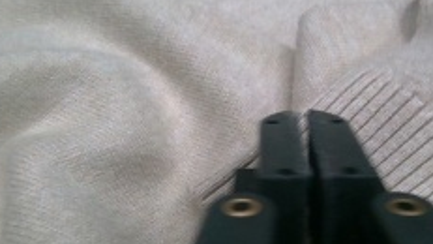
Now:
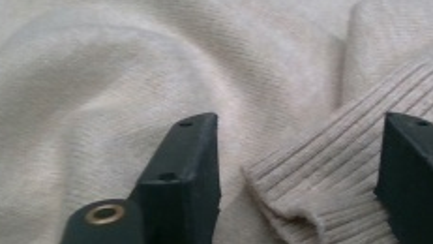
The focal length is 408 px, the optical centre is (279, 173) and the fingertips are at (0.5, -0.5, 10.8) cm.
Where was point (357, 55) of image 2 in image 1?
[304, 65]
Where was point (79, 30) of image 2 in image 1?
[16, 55]
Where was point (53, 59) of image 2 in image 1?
out of view
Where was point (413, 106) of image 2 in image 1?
[356, 114]
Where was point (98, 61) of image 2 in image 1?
[37, 85]
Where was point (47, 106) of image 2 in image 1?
out of view
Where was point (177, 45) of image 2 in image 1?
[123, 65]
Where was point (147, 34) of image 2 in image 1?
[90, 55]
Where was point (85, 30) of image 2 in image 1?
[22, 55]
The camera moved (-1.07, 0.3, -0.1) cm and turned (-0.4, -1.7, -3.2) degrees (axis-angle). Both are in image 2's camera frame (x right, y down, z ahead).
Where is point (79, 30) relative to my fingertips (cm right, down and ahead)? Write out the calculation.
In image 1: (16, 55)
Lens distortion: small
Corrected for the turn = (16, 55) rotated by (0.4, 1.7, 3.2) degrees = (39, 40)
Parallax in x = 39 - 79 = -40 px
Pixels from centre = 39 - 279 = -240 px
Depth = (focal length × move right - pixels from centre × move ahead) / parallax = (408 × (-1.07) - (-240) × (-0.1)) / (-40) = (-436.56 - 24) / (-40) = -460.56 / (-40) = 11.5 cm
Right of the camera = (x - centre x) × depth / focal length = (79 - 279) × 11.5 / 408 = -5.6 cm
Down from the camera = (y - centre y) × depth / focal length = (30 - 173) × 11.5 / 408 = -4.0 cm
From the fingertips = (right, down, depth) - fingertips = (-5.6, -4.0, 11.5) - (0.5, -0.5, 10.8) = (-6.1, -3.5, 0.7) cm
Between the fingers? no
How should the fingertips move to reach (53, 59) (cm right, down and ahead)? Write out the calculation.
In image 1: out of view, so can't triangulate
Depth by eye ≈ 11.1 cm
Right of the camera = (x - centre x) × depth / focal length = (53 - 279) × 11.1 / 408 = -6.1 cm
Down from the camera = (y - centre y) × depth / focal length = (59 - 173) × 11.1 / 408 = -3.1 cm
From the fingertips = (right, down, depth) - fingertips = (-6.1, -3.1, 11.1) - (0.5, -0.5, 10.8) = (-6.6, -2.6, 0.3) cm
Between the fingers? no
